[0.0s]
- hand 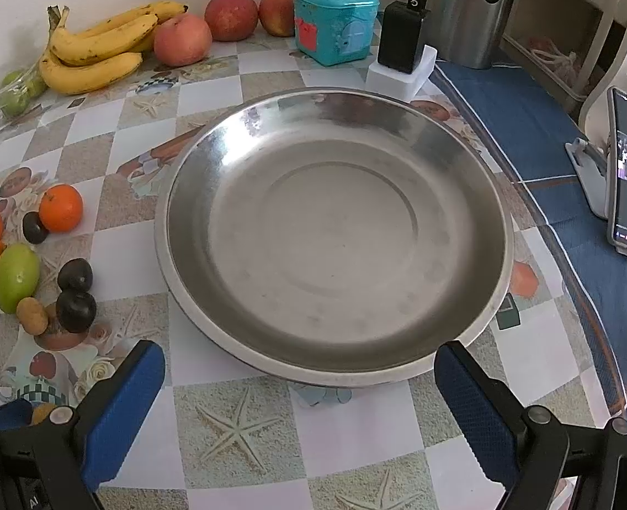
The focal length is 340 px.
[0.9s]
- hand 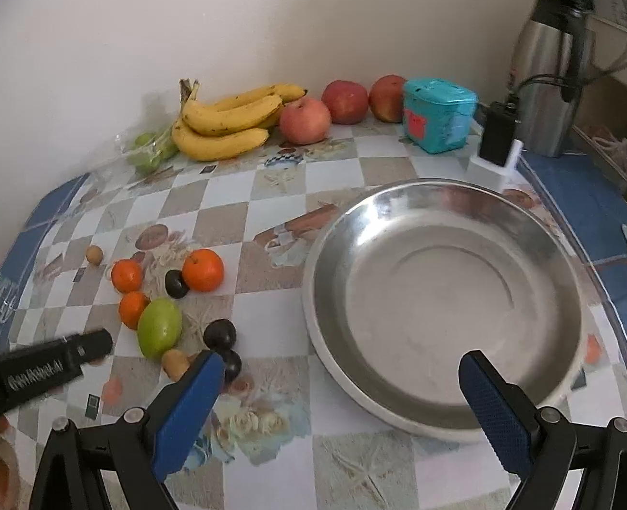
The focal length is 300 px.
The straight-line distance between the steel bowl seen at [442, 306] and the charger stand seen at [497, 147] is 197 millimeters.
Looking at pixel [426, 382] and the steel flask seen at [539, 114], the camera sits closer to pixel [426, 382].
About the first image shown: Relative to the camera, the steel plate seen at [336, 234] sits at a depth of 230 millimeters.
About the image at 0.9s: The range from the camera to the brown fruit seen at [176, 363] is 200 millimeters.
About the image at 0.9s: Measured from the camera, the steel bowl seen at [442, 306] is 220 millimeters away.
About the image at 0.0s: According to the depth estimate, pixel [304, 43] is 343 millimeters from the camera.
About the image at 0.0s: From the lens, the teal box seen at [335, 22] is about 295 millimeters away.
